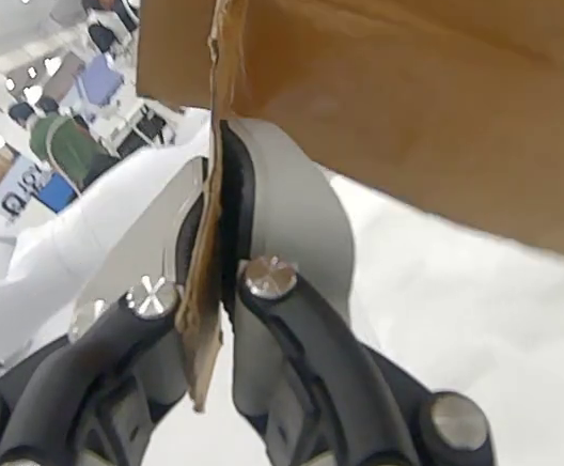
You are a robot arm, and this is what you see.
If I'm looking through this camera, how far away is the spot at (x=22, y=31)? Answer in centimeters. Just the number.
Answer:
641.5
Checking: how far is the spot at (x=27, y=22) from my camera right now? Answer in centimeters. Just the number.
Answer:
639.9
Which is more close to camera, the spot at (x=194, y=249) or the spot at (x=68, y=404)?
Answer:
spot at (x=68, y=404)
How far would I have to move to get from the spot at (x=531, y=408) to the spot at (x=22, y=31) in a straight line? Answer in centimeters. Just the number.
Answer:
768.0
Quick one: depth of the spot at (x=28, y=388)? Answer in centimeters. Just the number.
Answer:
7.1
